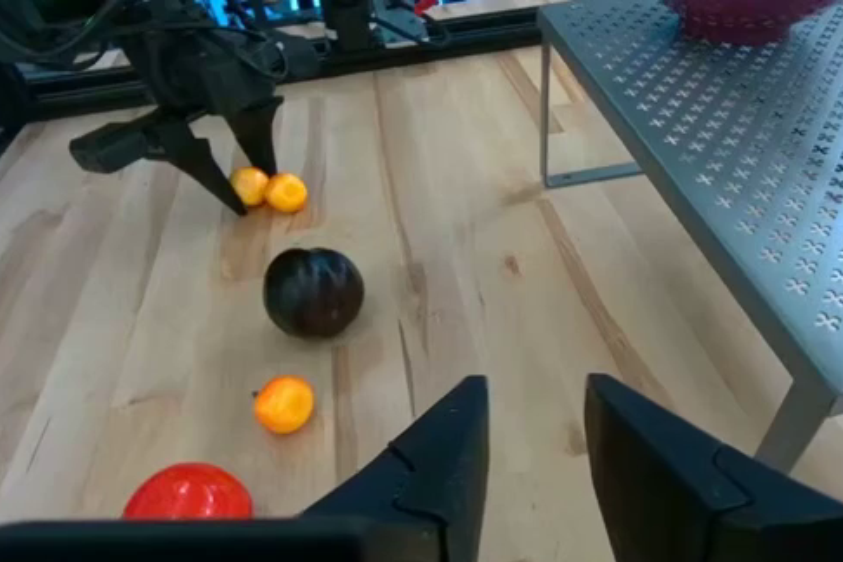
Query: For a person standing where the camera is and facing the same way, which hand, right or left, is farther from the red ball?
Result: right
Query: After a quarter turn to the left, which edge would the red ball be closer to, the bottom or top?
Result: bottom
